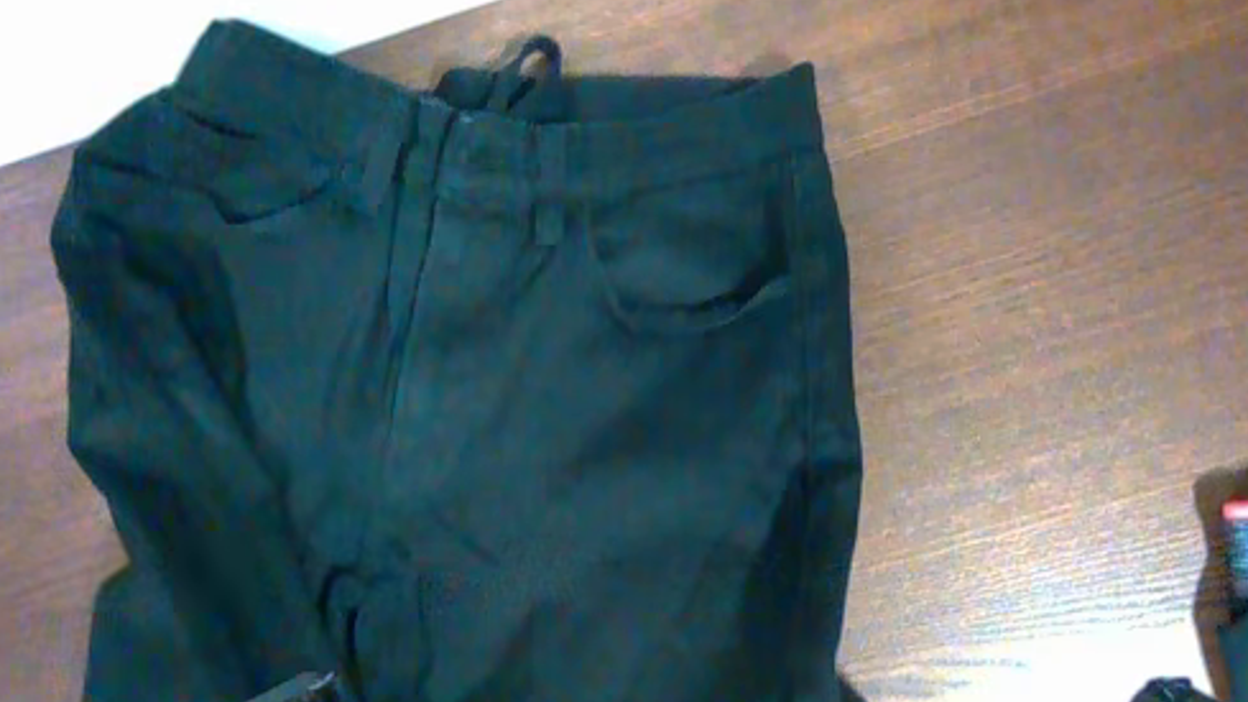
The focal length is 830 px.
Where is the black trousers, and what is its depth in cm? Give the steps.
Position in the image: (465, 422)
Edge pixels: (75, 449), (858, 449)
Apparent size = 858 - 75 = 783 px
Actual size: about 37.2 cm
Distance = focal length * actual size / apparent size = 830 * 37.2 / 783 = 39.4 cm
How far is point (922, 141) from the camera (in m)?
0.434
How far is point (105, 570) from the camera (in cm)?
44.6
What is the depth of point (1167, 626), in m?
0.404
